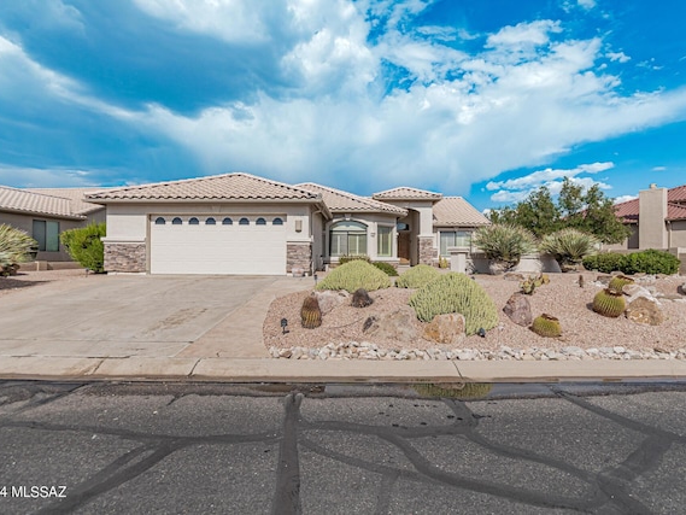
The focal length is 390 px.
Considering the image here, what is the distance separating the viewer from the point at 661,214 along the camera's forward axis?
28909 mm

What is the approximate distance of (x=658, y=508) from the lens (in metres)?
2.81

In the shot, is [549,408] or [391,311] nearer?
[549,408]

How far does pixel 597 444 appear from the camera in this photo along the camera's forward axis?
3.75m

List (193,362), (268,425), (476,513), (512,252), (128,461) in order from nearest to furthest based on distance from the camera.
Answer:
(476,513)
(128,461)
(268,425)
(193,362)
(512,252)

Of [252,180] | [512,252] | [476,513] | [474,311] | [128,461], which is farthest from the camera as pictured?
[252,180]

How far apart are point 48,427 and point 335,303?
5959mm

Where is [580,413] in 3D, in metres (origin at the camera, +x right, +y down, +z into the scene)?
(2.77, 1.82, 4.47)

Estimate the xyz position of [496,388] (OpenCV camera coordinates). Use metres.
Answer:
(2.11, 1.81, 5.30)

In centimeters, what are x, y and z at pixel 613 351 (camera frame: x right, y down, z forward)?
(480, 167, 679)

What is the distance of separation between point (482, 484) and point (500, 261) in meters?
13.1

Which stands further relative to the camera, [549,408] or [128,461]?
[549,408]

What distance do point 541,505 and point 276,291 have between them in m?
10.5

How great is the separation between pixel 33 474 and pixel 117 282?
13.3m

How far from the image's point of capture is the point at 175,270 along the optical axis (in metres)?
18.1

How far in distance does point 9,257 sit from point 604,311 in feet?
55.7

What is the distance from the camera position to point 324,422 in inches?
167

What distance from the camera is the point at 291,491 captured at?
120 inches

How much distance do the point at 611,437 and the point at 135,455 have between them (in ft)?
15.2

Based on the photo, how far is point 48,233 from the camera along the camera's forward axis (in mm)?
23992

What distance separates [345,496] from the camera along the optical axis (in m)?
2.97

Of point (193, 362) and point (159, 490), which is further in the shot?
point (193, 362)

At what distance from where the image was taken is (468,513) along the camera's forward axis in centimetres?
277
